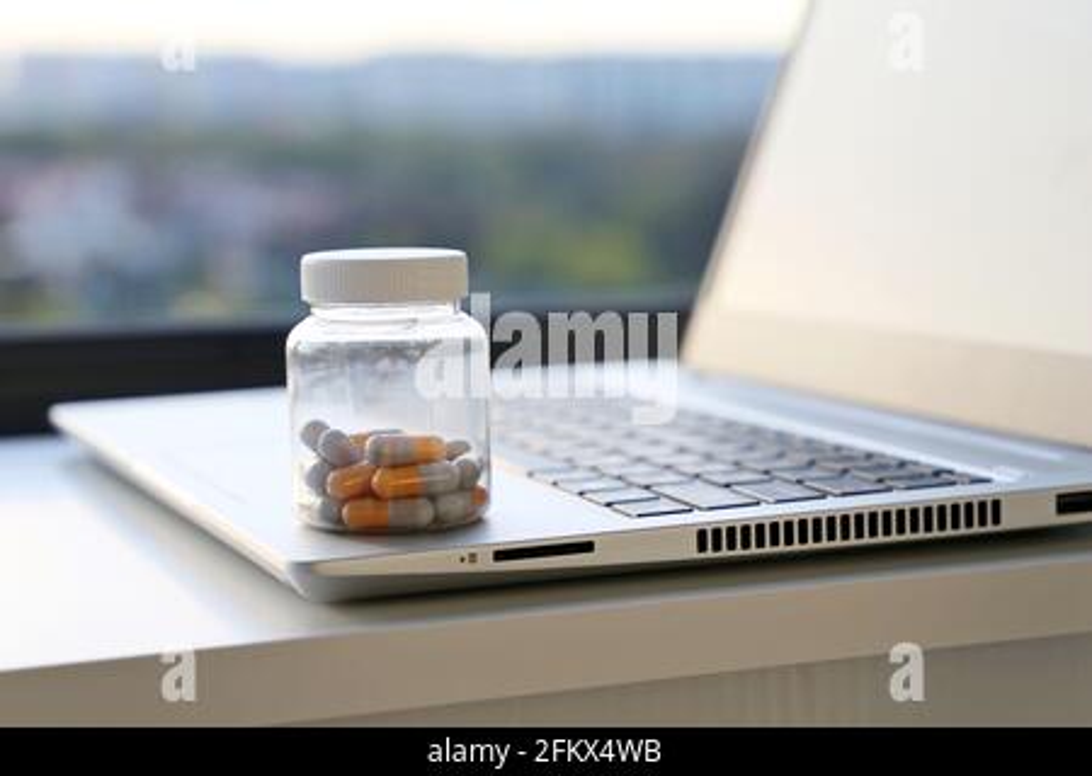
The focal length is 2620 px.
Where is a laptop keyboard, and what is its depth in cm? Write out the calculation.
Location: (692, 459)
Opposite edges: (498, 440), (984, 478)
Apparent size = sqrt((984 - 498)^2 + (478 - 440)^2) = 487 px
Actual size ≈ 12.2 cm
Distance from the camera = focal length * actual size / apparent size = 2620 * 12.2 / 487 = 65.6 cm
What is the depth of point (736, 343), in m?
0.832
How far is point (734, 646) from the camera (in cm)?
58.0
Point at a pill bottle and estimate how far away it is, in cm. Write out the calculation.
Location: (389, 394)
Opposite edges: (382, 248), (394, 532)
Apparent size = sqrt((394 - 382)^2 + (532 - 248)^2) = 284 px
Actual size ≈ 6.6 cm
Distance from the camera = focal length * actual size / apparent size = 2620 * 6.6 / 284 = 60.9 cm
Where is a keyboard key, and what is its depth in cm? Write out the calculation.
Location: (704, 495)
Opposite edges: (656, 488), (755, 503)
Apparent size = sqrt((755 - 656)^2 + (503 - 488)^2) = 100 px
Actual size ≈ 2.3 cm
Distance from the camera = focal length * actual size / apparent size = 2620 * 2.3 / 100 = 60.3 cm
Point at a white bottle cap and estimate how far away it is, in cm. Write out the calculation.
Location: (384, 275)
Opposite edges: (302, 277), (464, 272)
Apparent size = sqrt((464 - 302)^2 + (277 - 272)^2) = 162 px
Actual size ≈ 3.7 cm
Distance from the camera = focal length * actual size / apparent size = 2620 * 3.7 / 162 = 59.8 cm
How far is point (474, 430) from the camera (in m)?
0.613
